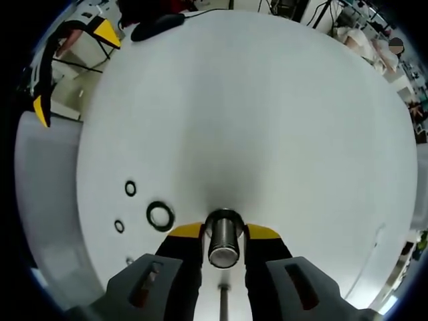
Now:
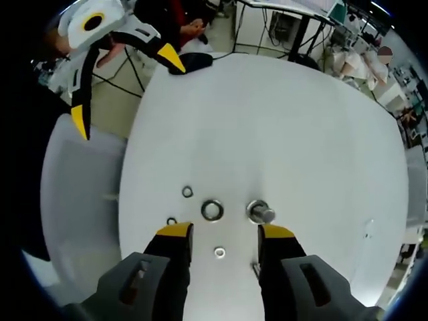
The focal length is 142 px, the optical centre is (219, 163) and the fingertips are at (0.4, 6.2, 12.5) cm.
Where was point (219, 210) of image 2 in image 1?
[169, 218]
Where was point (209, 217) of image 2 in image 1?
[157, 224]
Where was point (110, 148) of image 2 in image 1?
[67, 137]
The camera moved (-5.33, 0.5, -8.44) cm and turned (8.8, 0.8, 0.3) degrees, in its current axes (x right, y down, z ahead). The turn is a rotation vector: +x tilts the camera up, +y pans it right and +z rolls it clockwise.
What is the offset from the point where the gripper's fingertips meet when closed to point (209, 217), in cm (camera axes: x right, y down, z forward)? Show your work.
In image 1: (157, 224)
Lens distortion: too large to triangulate
Depth by eye ~ 20.7 cm
Right of the camera ~ -1.4 cm
Down from the camera ~ 8.3 cm
Offset = (right, down, depth) - fingertips = (-1.4, 8.3, 20.7) - (0.4, 6.2, 12.5) = (-1.8, 2.1, 8.2) cm
Would closing now pinch that exact spot? no
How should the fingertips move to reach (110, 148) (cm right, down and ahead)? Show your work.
In image 1: (67, 137)
Lens distortion: too large to triangulate
Depth by eye ~ 22.2 cm
Right of the camera ~ -21.8 cm
Down from the camera ~ -3.1 cm
Offset = (right, down, depth) - fingertips = (-21.8, -3.1, 22.2) - (0.4, 6.2, 12.5) = (-22.2, -9.3, 9.7) cm
Would closing now pinch that exact spot? no
